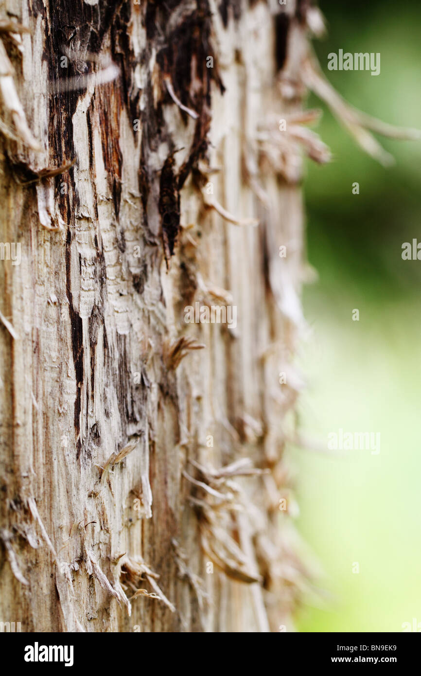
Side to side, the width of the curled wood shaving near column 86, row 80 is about 0.5 cm.
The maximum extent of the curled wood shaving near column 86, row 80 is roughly 3.2 cm.
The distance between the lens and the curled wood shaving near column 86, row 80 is 29.5 cm.
